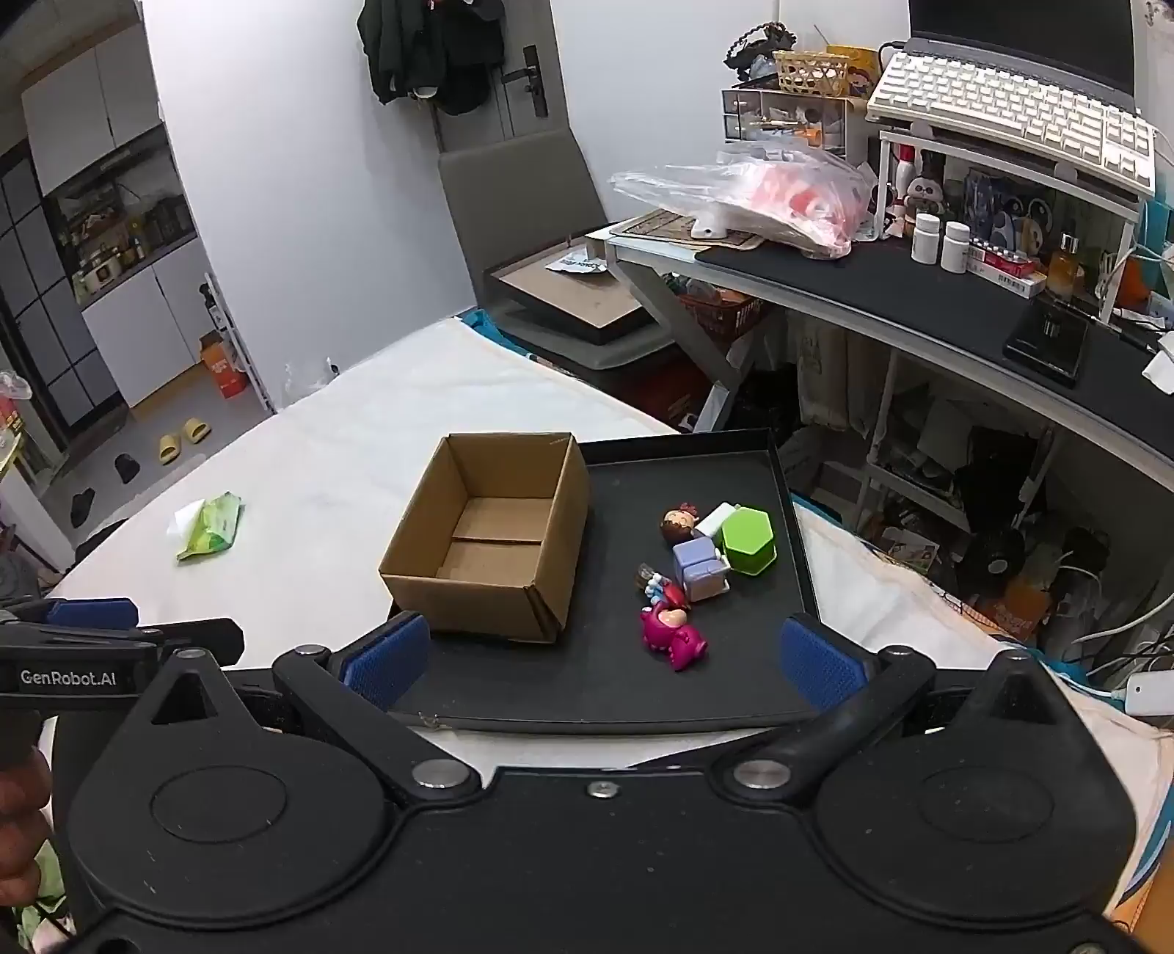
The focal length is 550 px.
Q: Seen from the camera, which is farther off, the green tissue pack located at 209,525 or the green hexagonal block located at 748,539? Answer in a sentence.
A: When the green tissue pack located at 209,525 and the green hexagonal block located at 748,539 are compared by camera distance, the farther is the green tissue pack.
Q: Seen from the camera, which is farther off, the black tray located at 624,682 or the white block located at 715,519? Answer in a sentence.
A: When the black tray located at 624,682 and the white block located at 715,519 are compared by camera distance, the farther is the white block.
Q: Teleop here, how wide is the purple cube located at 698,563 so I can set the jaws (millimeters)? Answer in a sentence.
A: From the image, the width of the purple cube located at 698,563 is estimated at 46 mm.
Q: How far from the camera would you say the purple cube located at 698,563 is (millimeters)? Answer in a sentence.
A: Along the camera's viewing axis, the purple cube located at 698,563 is 491 mm out.
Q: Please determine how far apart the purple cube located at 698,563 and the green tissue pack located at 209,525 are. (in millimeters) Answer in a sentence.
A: In the real scene, the purple cube located at 698,563 and the green tissue pack located at 209,525 are separated by 671 mm, point to point.
